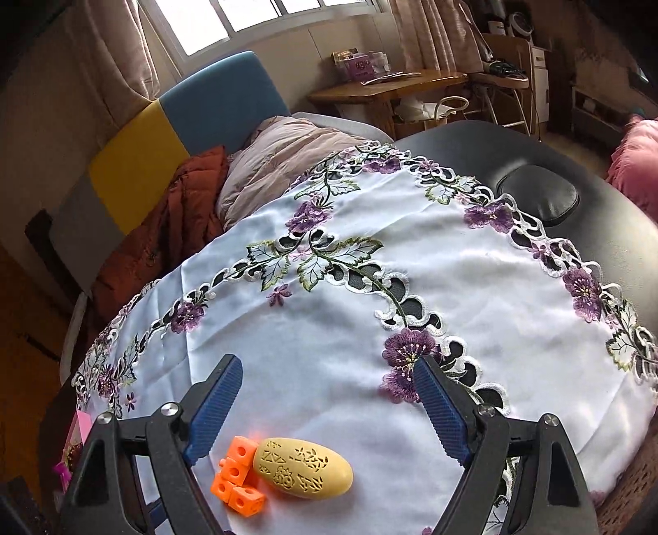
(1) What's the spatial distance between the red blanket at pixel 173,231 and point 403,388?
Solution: 60.7 cm
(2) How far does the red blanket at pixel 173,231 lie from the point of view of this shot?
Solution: 53.2 cm
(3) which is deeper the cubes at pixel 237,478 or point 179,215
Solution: point 179,215
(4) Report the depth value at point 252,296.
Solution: 28.0 cm
